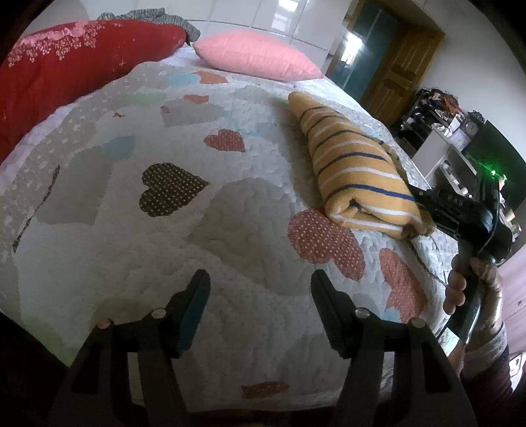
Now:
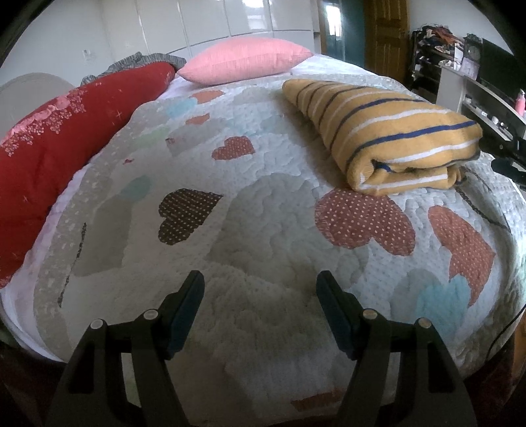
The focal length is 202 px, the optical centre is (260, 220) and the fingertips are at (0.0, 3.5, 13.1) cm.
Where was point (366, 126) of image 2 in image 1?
[359, 170]
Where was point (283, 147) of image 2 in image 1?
[271, 155]
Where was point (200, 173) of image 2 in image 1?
[189, 154]
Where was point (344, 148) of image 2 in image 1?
[333, 179]
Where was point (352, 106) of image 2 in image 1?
[355, 149]
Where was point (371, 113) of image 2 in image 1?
[368, 162]
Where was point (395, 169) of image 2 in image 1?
[364, 211]
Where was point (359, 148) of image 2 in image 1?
[348, 186]
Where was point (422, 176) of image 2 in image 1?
[383, 223]
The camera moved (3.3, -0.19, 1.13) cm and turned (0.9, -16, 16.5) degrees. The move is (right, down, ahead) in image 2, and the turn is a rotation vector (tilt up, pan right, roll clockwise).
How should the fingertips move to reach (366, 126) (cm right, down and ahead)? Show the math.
Same point in image 1: (359, 170)
Lens distortion: too large to triangulate
Depth by eye ≈ 14.7 cm
Right of the camera ≈ 9.3 cm
Down from the camera ≈ -8.3 cm
Offset = (right, down, depth) − fingertips = (9.3, -8.3, 14.7) − (0.0, 3.5, 13.1) = (9.3, -11.8, 1.6) cm
Would closing now pinch that exact spot? no
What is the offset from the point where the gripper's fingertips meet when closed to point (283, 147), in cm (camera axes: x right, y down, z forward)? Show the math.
Same point in image 1: (271, 155)
Lens distortion: small
Corrected for the turn = (271, 155) rotated by (-0.9, 16, -16.5) degrees = (309, 147)
Parallax in x = 309 − 283 = 26 px
Pixels from centre = 309 − 260 = 49 px
Depth = (focal length × move right − pixels from centre × move ahead) / parallax = (202 × 3.3 − 49 × 1.13) / 26 = (666.6 − 55.37) / 26 = 611.23 / 26 = 23.5 cm
Right of the camera ≈ 2.8 cm
Down from the camera ≈ -9.0 cm
Offset = (right, down, depth) − fingertips = (2.8, -9.0, 23.5) − (0.0, 3.5, 13.1) = (2.8, -12.5, 10.4) cm
Would closing now pinch that exact spot? no
